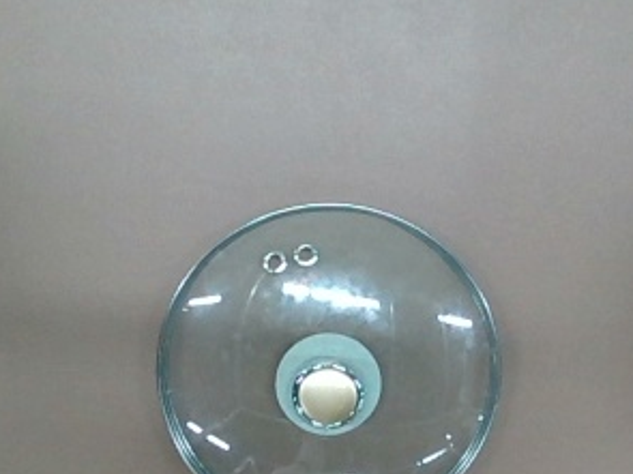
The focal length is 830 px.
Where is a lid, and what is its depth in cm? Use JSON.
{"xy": [327, 372], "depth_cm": 51.0}
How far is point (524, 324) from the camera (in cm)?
57.9
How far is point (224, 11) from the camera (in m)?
0.54
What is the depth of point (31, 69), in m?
0.54
